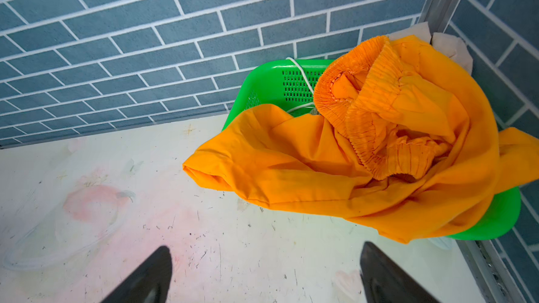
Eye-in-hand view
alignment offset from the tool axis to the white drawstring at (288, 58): Right: 6.0 centimeters; up: 2.9 centimeters
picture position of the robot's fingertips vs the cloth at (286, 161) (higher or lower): Lower
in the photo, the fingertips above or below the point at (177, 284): Above
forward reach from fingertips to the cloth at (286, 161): 19.3 centimeters
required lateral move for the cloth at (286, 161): Right
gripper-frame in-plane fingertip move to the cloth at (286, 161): Right: 4.0 centimeters; down: 8.2 centimeters
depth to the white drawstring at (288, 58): 41.4 centimeters
